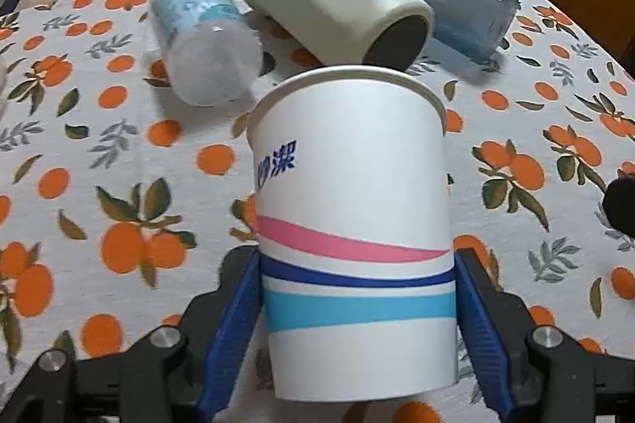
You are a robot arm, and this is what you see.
Q1. is the paper cup left or right of the orange-print cloth at (109, 201) in this picture?
A1. right

Q2. Is the paper cup skinnier than 9 centimetres?
A2. Yes

Q3. If the gripper picked up the orange-print cloth at (109, 201), would it bring it closer to the camera or farther from the camera to place it at the paper cup?
A3. closer

